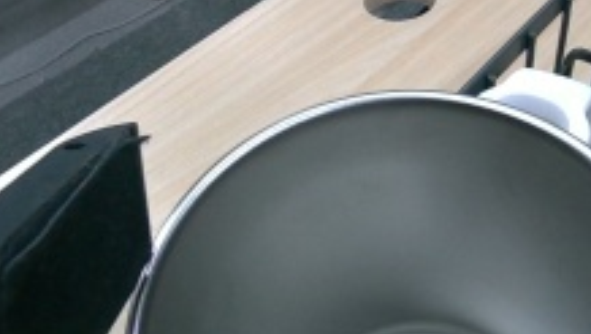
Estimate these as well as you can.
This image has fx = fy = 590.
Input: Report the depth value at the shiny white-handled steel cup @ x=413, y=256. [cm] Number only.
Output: 12.3
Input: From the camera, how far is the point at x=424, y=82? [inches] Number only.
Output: 13.2
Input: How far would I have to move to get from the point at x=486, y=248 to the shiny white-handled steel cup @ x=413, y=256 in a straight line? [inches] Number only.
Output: 0.6
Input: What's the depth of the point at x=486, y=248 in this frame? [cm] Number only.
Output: 11.3
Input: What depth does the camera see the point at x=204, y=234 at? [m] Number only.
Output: 0.100
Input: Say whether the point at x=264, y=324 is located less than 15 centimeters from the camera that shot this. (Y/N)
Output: Y.
